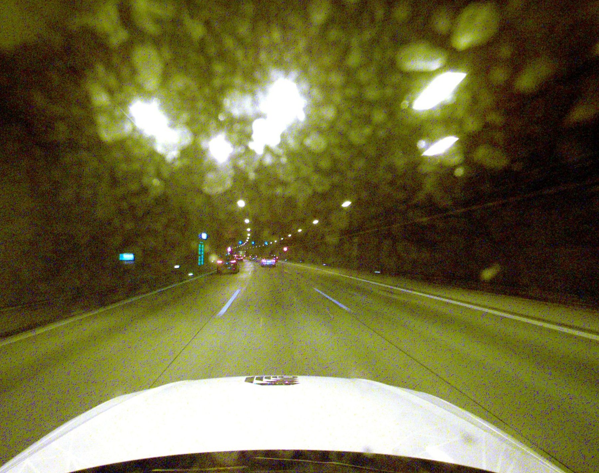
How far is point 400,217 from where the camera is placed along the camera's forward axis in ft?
74.4

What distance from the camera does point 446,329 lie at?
672 cm

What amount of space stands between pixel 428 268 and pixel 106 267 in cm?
1717

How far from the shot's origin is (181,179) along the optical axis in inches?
596

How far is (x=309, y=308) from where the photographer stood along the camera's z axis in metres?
9.41

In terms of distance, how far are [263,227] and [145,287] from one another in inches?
1074

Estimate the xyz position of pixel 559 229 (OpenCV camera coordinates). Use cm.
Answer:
(848, -18, 1174)

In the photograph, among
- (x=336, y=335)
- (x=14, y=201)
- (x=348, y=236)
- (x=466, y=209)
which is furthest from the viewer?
(x=348, y=236)

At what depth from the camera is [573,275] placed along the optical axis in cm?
1114

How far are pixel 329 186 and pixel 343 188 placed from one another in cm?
79

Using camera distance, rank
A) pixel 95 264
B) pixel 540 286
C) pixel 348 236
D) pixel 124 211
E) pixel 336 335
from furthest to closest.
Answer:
pixel 348 236 → pixel 124 211 → pixel 540 286 → pixel 95 264 → pixel 336 335

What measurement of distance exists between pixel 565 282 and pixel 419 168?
19.4ft

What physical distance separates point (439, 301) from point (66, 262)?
1197 cm

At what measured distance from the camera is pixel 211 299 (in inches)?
444

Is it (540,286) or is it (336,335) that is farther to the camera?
(540,286)

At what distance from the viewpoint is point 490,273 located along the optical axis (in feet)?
48.6

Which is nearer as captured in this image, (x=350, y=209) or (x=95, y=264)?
(x=95, y=264)

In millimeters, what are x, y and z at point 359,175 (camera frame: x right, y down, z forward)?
(2503, -2594, 14767)

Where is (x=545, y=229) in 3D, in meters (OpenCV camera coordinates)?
(8.45, -0.21, 12.27)

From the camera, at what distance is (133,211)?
49.3 ft

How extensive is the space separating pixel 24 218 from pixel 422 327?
10166 mm

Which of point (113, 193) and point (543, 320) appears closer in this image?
point (543, 320)

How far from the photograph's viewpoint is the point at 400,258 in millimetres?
23792
